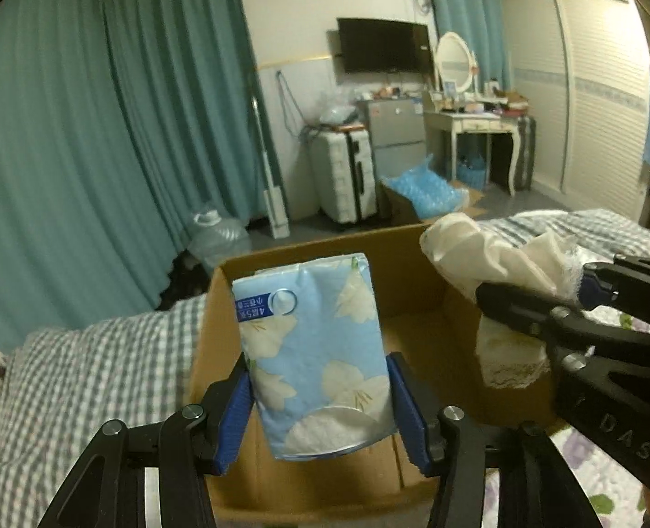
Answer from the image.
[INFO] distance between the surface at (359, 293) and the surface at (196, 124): 6.5 feet
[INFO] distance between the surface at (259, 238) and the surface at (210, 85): 3.8 feet
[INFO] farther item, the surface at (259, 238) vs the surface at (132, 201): the surface at (259, 238)
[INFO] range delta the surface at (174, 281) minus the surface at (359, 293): 4.9 feet
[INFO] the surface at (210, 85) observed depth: 4.9 feet
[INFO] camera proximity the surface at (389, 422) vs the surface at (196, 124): the surface at (389, 422)
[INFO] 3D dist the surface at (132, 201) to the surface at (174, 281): 1.8 feet
